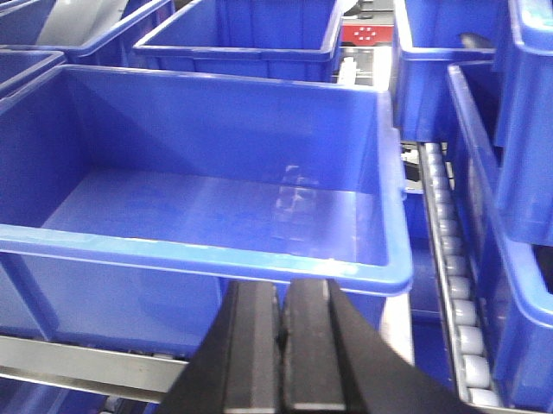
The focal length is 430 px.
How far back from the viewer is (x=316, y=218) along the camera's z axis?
0.608 m

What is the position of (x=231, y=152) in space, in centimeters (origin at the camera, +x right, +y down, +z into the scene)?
(-7.0, -6.4, 66.8)

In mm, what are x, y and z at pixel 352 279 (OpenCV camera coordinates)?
(55, 62, 310)

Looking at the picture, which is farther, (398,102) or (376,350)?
(398,102)

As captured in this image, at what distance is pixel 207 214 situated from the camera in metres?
0.617

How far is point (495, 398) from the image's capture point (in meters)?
0.400

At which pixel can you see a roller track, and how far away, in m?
[449,259], 0.550 m

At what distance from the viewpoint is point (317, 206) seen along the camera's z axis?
632mm

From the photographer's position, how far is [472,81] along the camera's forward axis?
0.649 meters

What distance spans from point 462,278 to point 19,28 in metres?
0.986

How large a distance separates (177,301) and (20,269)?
0.462ft

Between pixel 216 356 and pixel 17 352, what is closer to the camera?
pixel 216 356

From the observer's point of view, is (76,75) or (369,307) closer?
(369,307)

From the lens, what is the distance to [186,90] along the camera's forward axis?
0.628 m

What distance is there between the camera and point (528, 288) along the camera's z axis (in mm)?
322

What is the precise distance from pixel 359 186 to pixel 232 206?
0.191 m

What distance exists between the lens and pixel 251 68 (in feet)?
2.347

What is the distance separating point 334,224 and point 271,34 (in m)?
0.659
